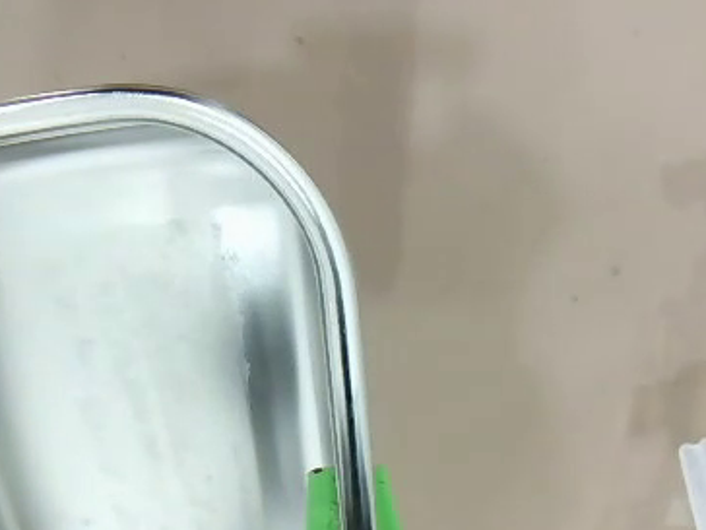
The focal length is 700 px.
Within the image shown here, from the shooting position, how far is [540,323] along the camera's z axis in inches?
13.85

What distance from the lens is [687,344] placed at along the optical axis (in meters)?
0.35

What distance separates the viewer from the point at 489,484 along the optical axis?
1.214 ft

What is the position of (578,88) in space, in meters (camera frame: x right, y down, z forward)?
(0.110, -0.088, 0.329)

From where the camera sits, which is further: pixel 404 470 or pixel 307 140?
pixel 404 470

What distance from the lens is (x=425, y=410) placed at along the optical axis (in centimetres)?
36.3

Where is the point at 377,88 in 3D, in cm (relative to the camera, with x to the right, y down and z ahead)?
(1.2, -8.5, 33.3)

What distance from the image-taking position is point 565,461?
0.37m

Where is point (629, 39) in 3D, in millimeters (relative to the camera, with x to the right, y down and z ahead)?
(136, -115, 322)

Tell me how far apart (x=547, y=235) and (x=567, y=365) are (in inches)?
2.74

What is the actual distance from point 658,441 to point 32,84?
39.1 centimetres

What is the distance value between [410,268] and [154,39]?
0.17m

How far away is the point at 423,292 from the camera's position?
351 mm

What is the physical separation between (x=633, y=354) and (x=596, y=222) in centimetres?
7.4

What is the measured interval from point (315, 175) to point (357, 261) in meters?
0.05

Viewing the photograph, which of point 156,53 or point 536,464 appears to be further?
point 536,464

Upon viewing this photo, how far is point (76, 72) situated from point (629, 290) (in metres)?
0.30

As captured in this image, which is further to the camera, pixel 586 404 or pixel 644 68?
pixel 586 404

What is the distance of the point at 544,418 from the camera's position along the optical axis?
1.186ft

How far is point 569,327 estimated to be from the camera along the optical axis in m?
0.35

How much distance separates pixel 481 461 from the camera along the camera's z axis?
1.206 feet
